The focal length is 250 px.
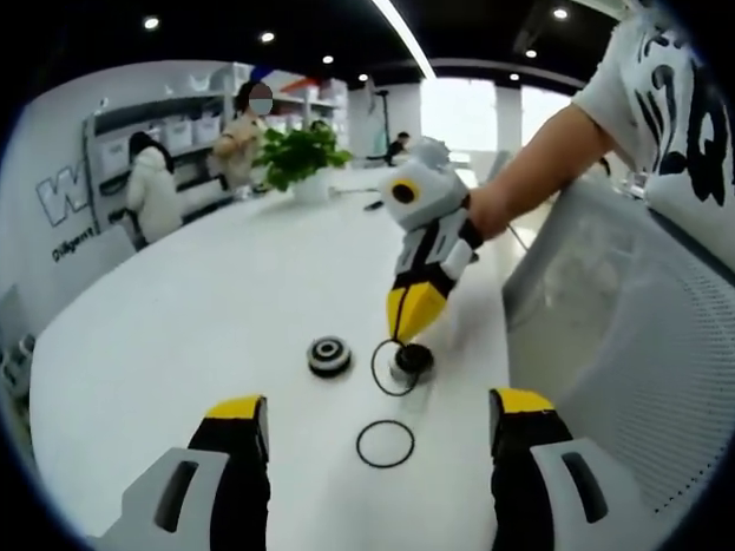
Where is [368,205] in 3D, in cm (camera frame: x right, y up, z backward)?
(0.3, 20.4, -71.5)

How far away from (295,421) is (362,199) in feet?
2.563

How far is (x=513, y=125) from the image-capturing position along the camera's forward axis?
340.4 cm

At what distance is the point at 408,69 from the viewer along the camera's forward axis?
3656 mm

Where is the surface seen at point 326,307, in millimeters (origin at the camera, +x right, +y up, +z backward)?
(-54, -41, -323)

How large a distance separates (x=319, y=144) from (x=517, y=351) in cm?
80.7

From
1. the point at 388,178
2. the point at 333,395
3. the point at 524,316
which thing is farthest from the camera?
the point at 524,316

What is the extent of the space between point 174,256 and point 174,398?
1.836ft

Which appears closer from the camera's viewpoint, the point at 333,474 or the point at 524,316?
the point at 333,474

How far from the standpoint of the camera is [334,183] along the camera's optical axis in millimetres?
1241

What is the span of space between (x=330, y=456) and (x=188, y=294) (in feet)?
1.288

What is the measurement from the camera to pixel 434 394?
0.647ft

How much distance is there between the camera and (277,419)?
0.182m

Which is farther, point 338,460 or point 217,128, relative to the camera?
point 217,128

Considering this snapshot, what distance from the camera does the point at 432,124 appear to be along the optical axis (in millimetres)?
4008

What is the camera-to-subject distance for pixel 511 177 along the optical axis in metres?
0.254

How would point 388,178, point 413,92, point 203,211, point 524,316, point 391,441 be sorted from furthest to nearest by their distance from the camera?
point 413,92 > point 203,211 > point 524,316 > point 388,178 > point 391,441

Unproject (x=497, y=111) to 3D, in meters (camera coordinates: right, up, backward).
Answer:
(2.351, 3.047, -3.429)

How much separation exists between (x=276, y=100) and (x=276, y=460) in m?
3.569

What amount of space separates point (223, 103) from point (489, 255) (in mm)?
2854

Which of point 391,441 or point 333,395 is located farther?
point 333,395

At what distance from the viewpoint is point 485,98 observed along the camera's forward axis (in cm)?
342.2

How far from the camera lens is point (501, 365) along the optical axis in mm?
213
